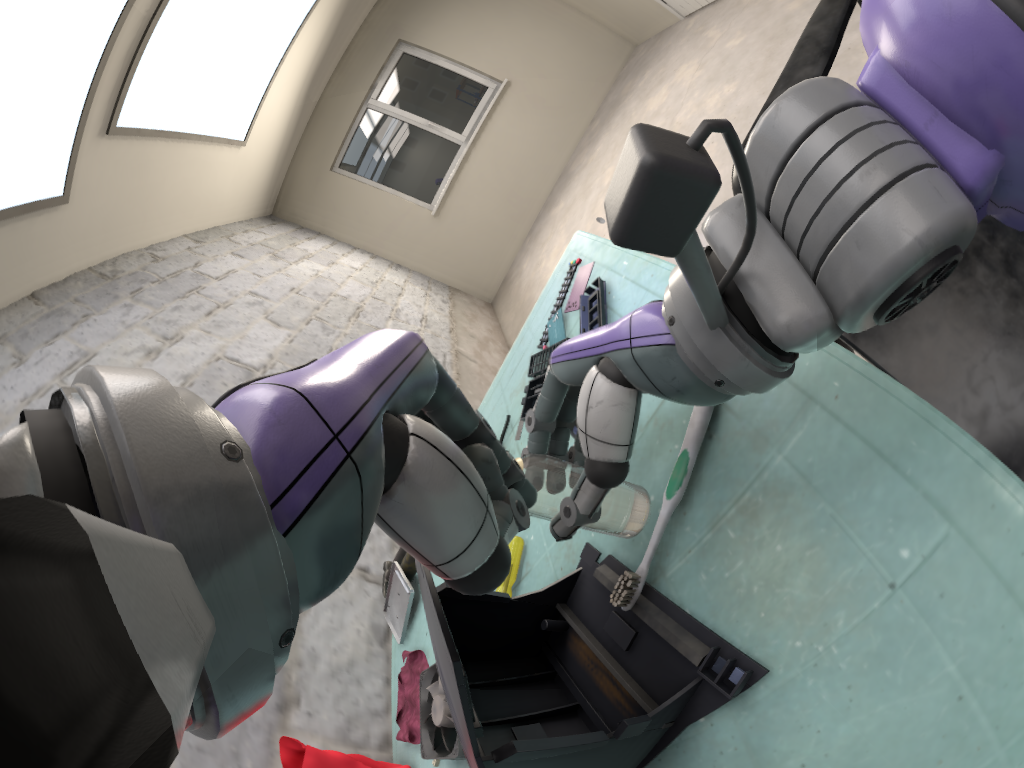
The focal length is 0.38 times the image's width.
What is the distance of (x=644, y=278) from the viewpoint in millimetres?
352

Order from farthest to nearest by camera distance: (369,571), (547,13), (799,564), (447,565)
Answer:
(547,13), (369,571), (799,564), (447,565)

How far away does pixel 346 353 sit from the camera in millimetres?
98

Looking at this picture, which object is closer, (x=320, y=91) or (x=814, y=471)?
(x=814, y=471)

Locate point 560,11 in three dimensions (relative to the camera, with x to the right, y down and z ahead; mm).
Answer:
(499, -3829, 2682)

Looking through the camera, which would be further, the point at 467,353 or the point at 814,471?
the point at 467,353

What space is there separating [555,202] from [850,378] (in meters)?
3.637

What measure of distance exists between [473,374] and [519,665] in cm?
204.3

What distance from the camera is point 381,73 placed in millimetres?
2855

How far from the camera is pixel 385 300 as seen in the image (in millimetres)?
2643

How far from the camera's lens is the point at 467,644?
9.91 inches

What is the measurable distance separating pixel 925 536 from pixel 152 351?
5.798 ft

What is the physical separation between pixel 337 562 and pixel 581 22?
4.710 m

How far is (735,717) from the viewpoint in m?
0.121

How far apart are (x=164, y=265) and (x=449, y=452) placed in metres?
2.418

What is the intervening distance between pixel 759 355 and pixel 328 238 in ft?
13.337

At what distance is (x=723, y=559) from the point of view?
0.586ft

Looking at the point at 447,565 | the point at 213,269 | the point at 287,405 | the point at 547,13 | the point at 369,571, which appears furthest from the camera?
the point at 547,13

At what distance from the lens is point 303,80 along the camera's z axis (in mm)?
2286

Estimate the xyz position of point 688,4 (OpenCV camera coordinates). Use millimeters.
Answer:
(1448, -3113, 1862)

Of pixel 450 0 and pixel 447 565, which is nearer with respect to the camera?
pixel 447 565

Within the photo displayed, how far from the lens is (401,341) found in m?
0.118

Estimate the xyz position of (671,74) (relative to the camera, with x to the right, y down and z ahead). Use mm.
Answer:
(1141, -2214, 2003)
